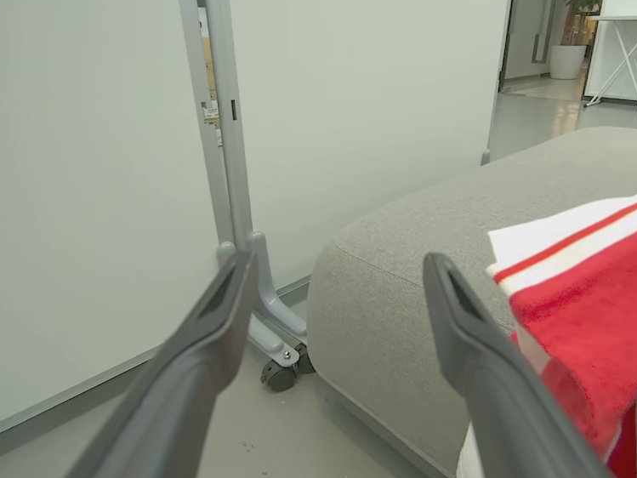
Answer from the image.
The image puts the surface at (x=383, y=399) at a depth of 541 mm.
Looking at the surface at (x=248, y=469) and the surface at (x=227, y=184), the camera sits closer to the surface at (x=248, y=469).
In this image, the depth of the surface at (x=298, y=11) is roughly 770 mm.
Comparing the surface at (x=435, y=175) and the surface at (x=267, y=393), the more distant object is the surface at (x=435, y=175).
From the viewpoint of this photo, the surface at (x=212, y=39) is 685 mm away.
